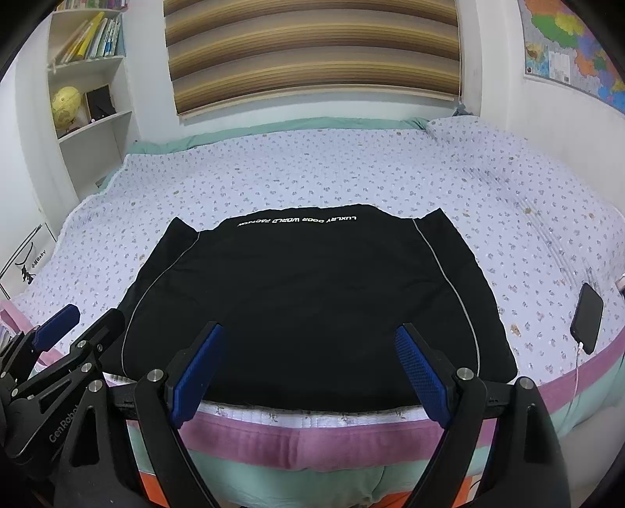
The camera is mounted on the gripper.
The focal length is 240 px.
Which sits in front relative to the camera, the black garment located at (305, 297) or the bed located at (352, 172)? The black garment.
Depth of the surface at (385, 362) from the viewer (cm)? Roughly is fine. 20 centimetres.
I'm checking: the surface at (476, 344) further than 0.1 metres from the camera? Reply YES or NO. YES.
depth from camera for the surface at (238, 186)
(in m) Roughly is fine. 0.64 metres.
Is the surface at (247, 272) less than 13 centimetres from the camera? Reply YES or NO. NO.
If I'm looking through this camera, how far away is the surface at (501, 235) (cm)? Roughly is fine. 40 centimetres.
